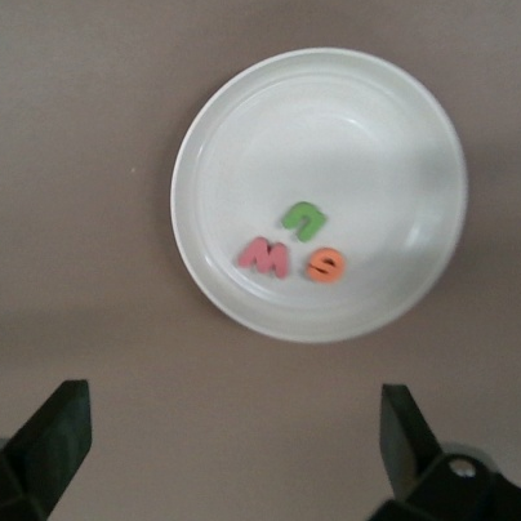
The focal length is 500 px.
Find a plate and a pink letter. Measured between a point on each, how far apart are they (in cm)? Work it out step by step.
Plate: at (328, 128), depth ≈ 34.0 cm
Pink letter: at (267, 257), depth ≈ 35.4 cm
Difference across the image ≈ 9.8 cm
Depth difference = 35.4 - 34.0 = 1.4 cm
Distance = √(difference across the image² + depth difference²) = √(9.8² + 1.4²) = 9.9 cm
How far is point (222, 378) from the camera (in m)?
0.380
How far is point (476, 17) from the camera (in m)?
0.337
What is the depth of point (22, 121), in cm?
32.8
